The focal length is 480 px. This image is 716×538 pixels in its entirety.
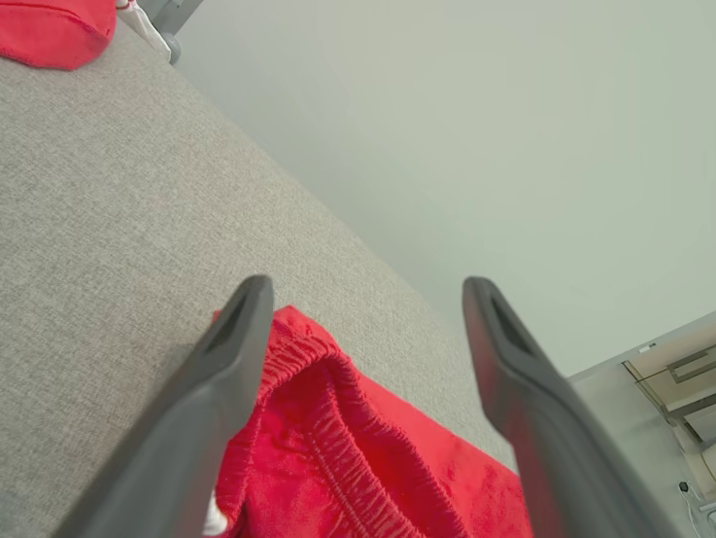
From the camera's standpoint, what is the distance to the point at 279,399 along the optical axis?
0.183m

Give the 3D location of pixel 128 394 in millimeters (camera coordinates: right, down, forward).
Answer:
(-88, 48, 181)

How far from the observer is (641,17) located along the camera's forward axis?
1.854 feet

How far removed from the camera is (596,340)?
0.891m

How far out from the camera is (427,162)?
27.57 inches

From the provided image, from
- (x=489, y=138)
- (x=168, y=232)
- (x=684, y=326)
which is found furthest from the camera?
(x=684, y=326)

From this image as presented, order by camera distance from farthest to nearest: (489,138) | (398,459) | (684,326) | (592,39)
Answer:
(684,326) → (489,138) → (592,39) → (398,459)

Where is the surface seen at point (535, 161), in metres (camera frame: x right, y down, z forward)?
(0.257, -0.155, 0.688)

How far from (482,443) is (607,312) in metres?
0.580

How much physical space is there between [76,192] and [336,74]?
19.24 inches

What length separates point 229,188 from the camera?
31.0cm

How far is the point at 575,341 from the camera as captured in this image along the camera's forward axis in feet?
2.944

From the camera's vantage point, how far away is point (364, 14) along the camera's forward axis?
58.7 centimetres

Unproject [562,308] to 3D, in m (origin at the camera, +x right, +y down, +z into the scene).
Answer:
(0.363, 0.071, 0.849)

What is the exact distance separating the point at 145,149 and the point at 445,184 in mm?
524

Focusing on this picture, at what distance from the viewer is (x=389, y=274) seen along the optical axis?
1.486 feet

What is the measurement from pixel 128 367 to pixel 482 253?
676 millimetres

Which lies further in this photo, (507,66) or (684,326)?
(684,326)

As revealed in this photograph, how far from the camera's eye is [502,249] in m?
0.783

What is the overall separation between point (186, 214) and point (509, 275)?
654 mm

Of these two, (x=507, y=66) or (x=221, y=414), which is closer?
(x=221, y=414)

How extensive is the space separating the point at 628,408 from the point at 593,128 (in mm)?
3100

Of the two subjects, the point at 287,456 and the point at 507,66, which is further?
the point at 507,66
